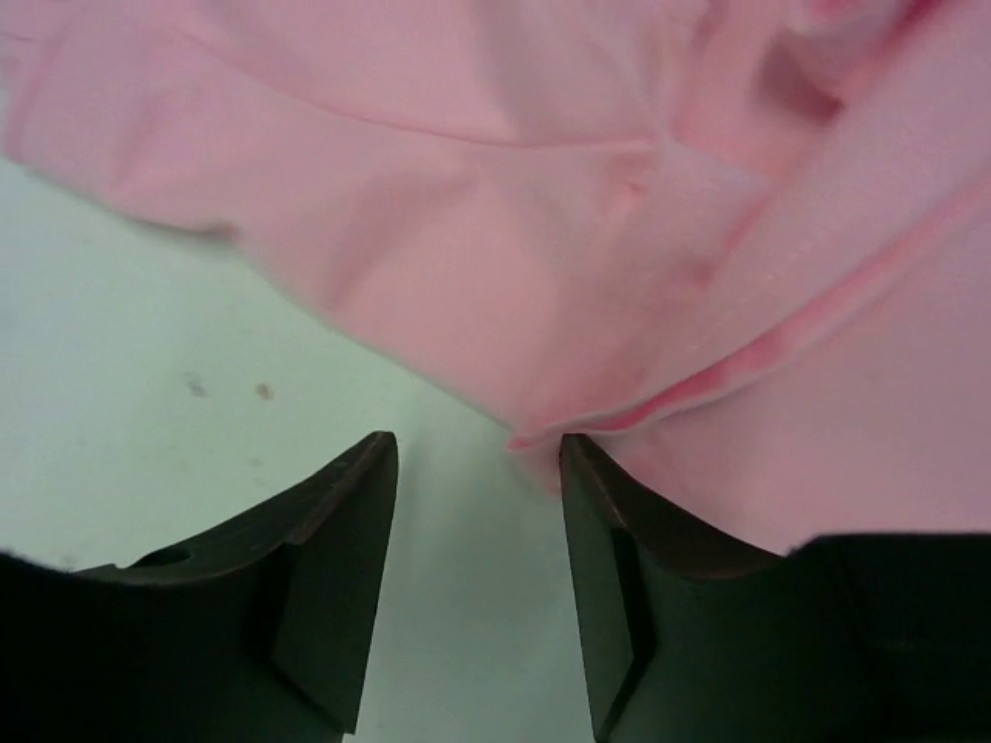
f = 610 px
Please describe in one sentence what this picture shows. The picture shows two dark gripper fingers in front of a rumpled pink cloth lying on a pale surface.
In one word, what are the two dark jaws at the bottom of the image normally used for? Gripping
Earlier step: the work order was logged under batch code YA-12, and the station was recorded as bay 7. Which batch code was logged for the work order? Batch code YA-12
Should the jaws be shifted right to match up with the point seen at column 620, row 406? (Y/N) Y.
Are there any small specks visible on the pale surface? Yes, there are a few small specks on the pale surface.
